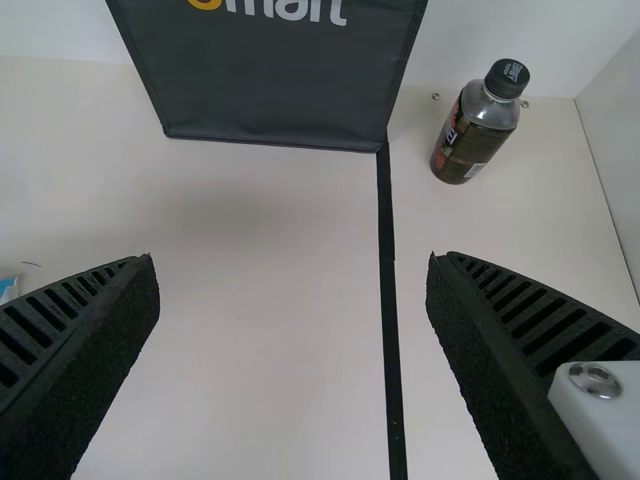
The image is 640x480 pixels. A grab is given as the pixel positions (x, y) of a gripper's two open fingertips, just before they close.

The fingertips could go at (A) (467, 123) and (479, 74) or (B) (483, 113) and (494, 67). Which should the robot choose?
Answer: B

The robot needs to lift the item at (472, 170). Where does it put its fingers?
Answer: [[467, 80], [530, 105]]

